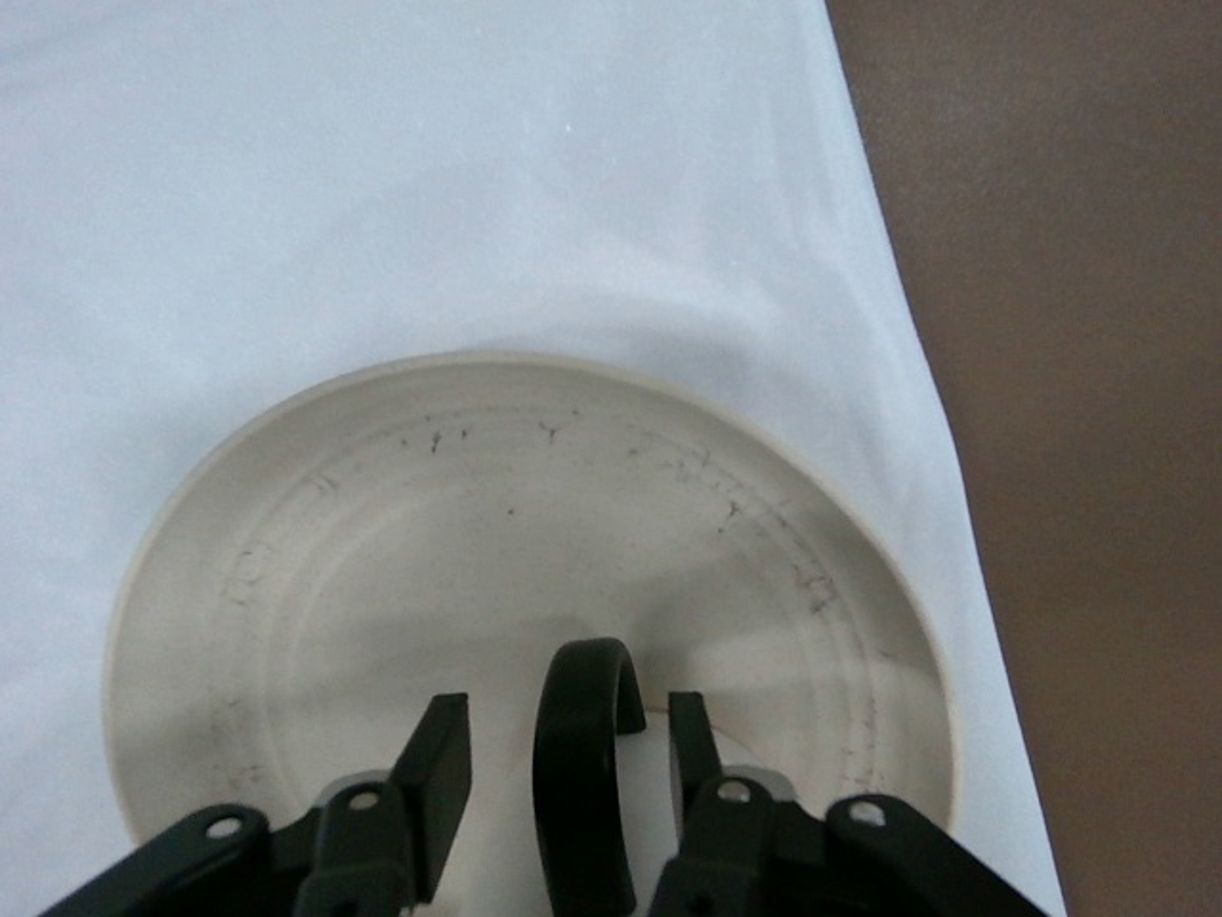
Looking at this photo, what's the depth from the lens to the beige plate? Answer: Roughly 21.0 centimeters
